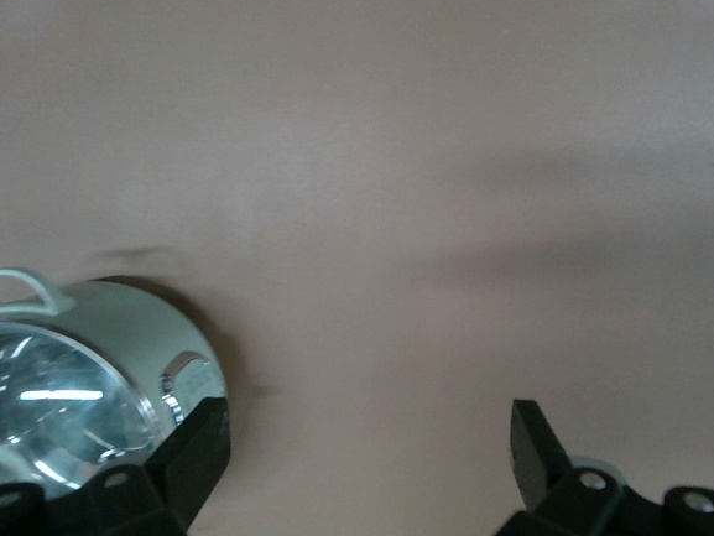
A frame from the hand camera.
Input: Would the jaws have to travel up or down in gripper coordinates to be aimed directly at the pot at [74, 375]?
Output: down
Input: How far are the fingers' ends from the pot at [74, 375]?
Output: 43.1 centimetres
